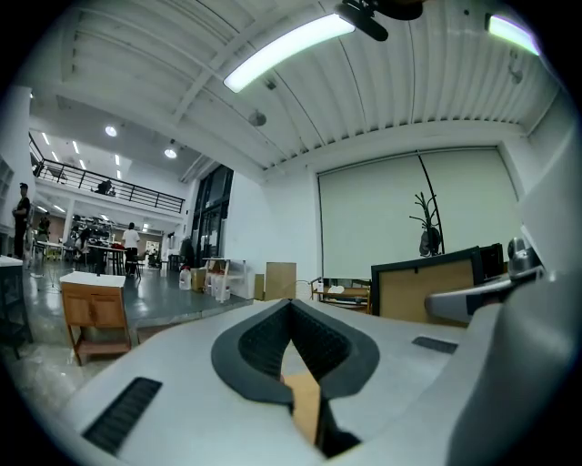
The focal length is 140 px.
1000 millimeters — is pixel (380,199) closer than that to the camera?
no
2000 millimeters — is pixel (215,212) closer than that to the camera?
no
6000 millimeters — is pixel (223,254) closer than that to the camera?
yes
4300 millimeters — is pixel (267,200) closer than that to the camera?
yes
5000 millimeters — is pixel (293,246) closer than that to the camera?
yes
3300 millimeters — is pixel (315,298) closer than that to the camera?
yes
